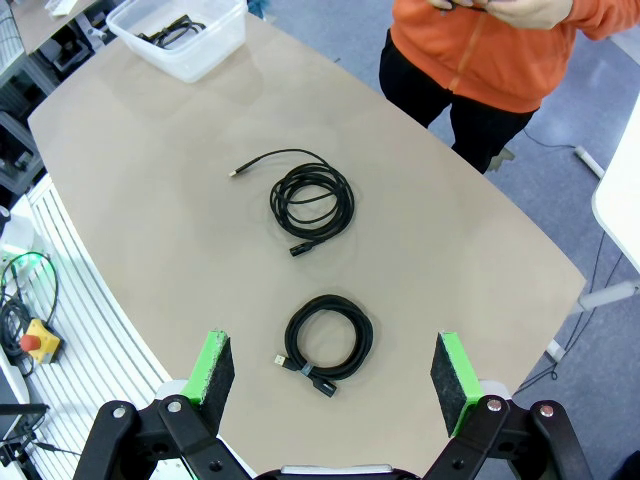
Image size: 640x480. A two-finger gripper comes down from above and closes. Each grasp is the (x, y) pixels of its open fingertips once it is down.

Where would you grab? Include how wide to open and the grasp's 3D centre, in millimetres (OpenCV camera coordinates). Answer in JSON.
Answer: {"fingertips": [[327, 354], [360, 383]], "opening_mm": 63, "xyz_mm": [30, 170, 496]}

